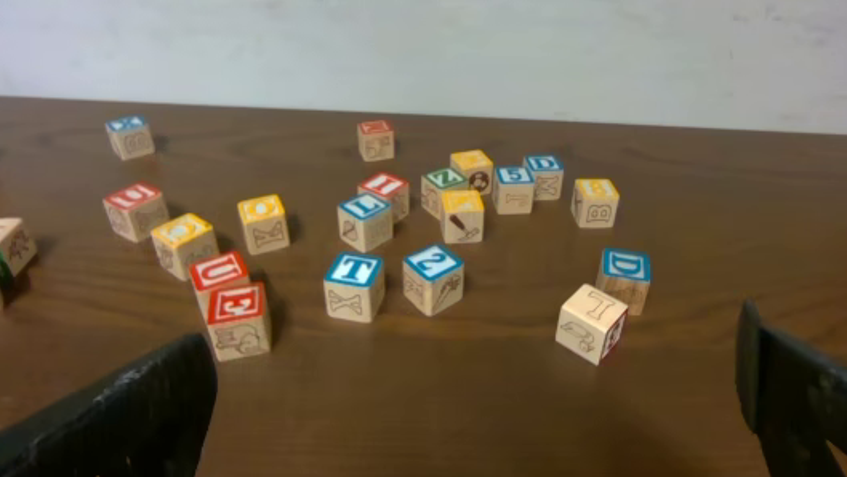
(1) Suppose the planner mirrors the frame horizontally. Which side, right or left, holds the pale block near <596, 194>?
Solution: Left
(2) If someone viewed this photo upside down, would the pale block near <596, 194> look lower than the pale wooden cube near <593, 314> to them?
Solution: Yes
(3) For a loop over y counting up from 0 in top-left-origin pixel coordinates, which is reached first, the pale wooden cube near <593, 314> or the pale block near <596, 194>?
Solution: The pale block
